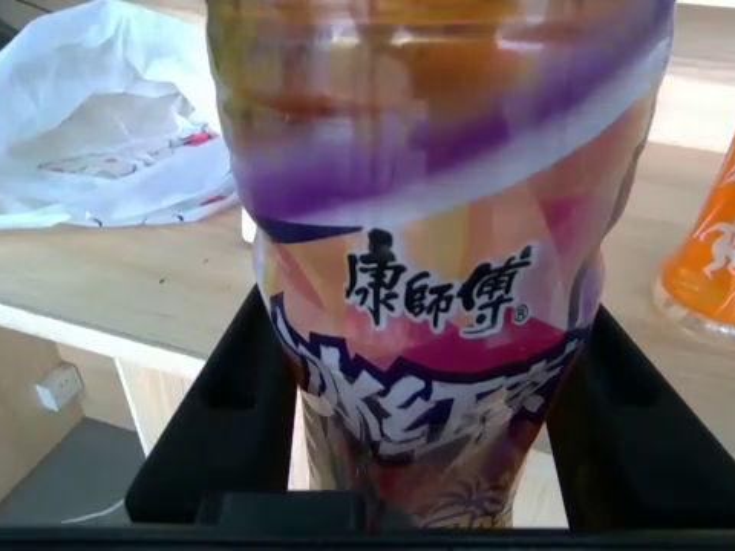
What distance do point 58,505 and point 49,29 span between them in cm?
119.0

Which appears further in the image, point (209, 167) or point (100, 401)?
point (100, 401)

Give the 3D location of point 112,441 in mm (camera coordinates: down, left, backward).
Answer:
(452, 691, -1378)

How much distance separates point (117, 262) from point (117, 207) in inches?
1.62

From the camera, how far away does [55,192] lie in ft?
1.38

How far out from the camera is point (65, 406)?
4.330ft

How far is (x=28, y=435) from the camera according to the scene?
123.5 cm

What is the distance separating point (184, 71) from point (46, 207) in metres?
0.28

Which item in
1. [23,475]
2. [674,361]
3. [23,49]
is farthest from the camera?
[23,475]

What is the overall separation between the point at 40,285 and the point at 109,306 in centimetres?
5.6

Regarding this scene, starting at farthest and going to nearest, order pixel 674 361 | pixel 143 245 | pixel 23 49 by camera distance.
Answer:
pixel 23 49 > pixel 143 245 > pixel 674 361

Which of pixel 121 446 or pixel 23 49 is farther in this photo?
pixel 121 446

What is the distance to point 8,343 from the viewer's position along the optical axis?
3.696 ft

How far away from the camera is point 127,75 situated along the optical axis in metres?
0.57

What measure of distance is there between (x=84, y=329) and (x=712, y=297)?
37.3 centimetres

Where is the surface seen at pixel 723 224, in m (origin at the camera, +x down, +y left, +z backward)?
(-0.029, -0.202, -0.280)

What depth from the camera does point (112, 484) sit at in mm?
1280

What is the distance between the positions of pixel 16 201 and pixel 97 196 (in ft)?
0.29

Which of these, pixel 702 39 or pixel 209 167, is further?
pixel 702 39

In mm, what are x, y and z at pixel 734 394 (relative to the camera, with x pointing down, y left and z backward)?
(67, -208, -279)

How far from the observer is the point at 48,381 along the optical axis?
1247mm

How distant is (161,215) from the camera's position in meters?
0.38

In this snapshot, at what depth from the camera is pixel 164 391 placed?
11.32 inches
